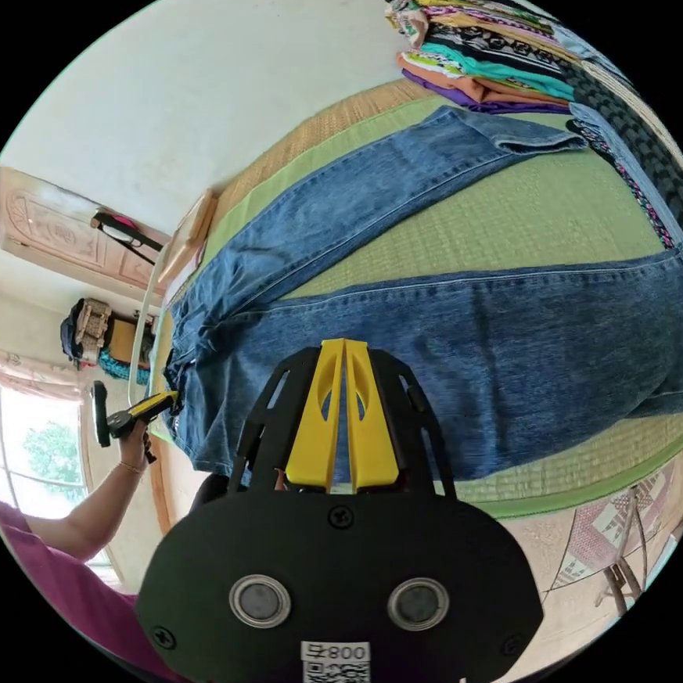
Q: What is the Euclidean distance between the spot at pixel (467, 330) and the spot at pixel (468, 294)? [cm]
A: 4.0 centimetres
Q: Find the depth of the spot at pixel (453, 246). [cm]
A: 23.5 centimetres
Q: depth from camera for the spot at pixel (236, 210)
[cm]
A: 62.7 centimetres
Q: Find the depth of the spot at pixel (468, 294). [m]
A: 0.204 metres
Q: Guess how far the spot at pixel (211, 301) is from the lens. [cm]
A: 52.4 centimetres
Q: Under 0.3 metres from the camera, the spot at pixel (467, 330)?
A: Yes
